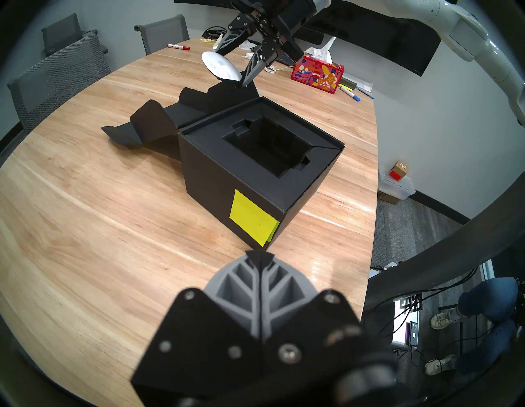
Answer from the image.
Input: Judging by the image, how wide do you think the tissue box at pixel (323, 75) is? Use a full sentence.
Output: Width-wise, the tissue box at pixel (323, 75) comes in at 4.8 inches.
Input: How do the tissue box at pixel (323, 75) and the yellow-green sticky note compare, which is closer to the camera? Use a full sentence.
Output: Comparing how far the tissue box at pixel (323, 75) and the yellow-green sticky note are from the camera, the nearer is the yellow-green sticky note.
